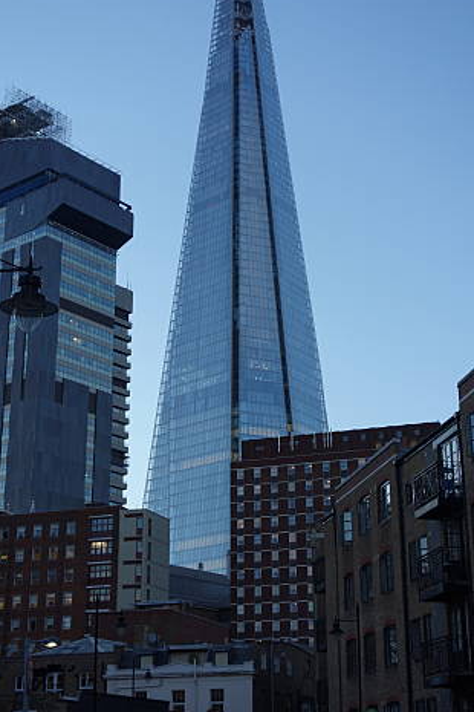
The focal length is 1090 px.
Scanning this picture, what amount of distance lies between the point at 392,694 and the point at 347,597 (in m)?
8.64

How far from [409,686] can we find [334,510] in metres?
15.4

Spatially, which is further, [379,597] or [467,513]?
[379,597]

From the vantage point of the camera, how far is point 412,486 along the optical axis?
4934 cm

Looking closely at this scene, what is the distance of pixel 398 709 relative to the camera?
164 ft

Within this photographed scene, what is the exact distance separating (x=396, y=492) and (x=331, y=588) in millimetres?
13286

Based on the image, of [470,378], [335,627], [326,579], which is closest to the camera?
[470,378]

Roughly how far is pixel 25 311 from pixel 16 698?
4498cm

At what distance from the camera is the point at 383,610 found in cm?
5237

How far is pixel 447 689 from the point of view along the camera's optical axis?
1731 inches

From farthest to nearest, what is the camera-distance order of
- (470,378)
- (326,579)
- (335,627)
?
(326,579) > (335,627) > (470,378)

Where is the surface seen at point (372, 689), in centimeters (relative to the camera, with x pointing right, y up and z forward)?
(666, -1640, 5356)

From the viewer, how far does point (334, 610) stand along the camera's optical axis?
60933 millimetres

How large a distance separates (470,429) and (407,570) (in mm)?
10717

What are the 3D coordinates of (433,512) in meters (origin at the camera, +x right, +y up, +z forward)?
(7.90, -6.27, 43.84)

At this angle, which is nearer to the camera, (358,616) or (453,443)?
(453,443)

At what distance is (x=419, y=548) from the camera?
4765 cm

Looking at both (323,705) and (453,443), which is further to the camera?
(323,705)

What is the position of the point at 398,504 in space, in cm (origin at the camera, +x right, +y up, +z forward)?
(749, -689, 5062)

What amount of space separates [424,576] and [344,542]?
15.3 meters

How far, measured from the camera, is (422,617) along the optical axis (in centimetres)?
4710

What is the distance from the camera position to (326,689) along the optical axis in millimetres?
65341

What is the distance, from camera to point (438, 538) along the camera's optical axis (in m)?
44.9
